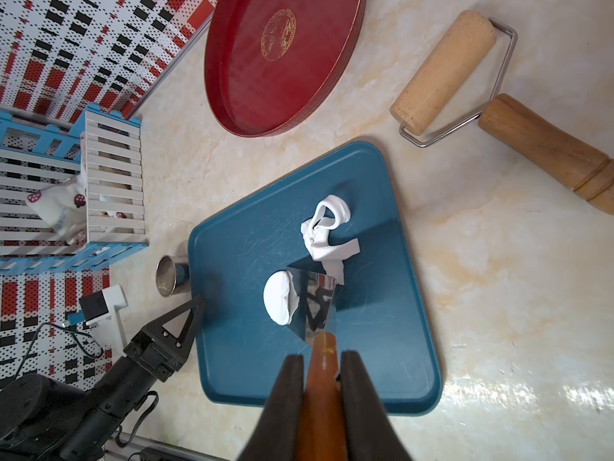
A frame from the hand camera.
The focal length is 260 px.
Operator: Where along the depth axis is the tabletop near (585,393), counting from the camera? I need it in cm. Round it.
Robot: Looks like 18 centimeters.
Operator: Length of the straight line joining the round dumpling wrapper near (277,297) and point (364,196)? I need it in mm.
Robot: Around 169 millimeters, point to point.
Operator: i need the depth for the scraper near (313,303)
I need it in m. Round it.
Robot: Around 0.25 meters.
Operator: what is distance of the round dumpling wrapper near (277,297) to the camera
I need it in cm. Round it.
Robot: Roughly 35 centimeters from the viewpoint.
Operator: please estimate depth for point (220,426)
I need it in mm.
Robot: Close to 420 millimeters.
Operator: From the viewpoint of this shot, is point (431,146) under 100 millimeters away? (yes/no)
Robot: No
